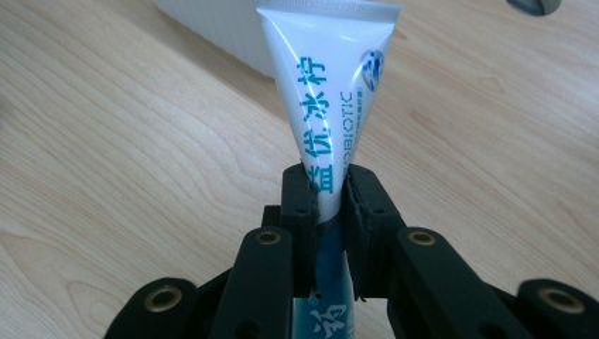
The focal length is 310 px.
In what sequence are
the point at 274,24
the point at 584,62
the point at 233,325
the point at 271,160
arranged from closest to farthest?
the point at 233,325, the point at 274,24, the point at 271,160, the point at 584,62

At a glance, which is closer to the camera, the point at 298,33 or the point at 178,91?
the point at 298,33

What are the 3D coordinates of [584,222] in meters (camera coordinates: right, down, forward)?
(0.194, 0.035, 0.207)

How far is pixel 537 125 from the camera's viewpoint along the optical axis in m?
0.224

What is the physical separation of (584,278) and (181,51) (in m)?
0.318

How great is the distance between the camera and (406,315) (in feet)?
0.227

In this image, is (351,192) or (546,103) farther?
(546,103)

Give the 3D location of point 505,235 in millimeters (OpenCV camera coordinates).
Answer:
(138, 43, 203)

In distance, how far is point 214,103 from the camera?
0.727 ft

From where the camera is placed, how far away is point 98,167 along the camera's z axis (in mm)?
208

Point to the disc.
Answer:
[531,7]

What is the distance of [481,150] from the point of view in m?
0.218

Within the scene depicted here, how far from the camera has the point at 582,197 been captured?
0.211 meters

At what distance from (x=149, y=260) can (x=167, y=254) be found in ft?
0.039

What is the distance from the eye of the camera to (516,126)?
22.4 centimetres

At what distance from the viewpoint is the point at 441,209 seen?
0.206 m

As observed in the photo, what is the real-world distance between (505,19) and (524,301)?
27.2 centimetres

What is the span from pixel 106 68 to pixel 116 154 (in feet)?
0.226
